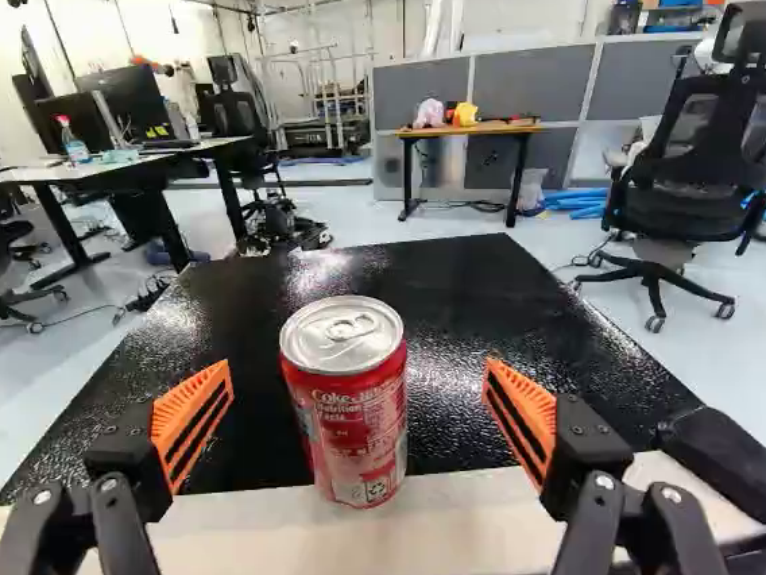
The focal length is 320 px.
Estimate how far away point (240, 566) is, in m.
0.157
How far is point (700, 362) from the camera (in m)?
1.241
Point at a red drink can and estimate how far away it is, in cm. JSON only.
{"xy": [360, 420], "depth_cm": 13.5}
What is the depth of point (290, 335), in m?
0.144
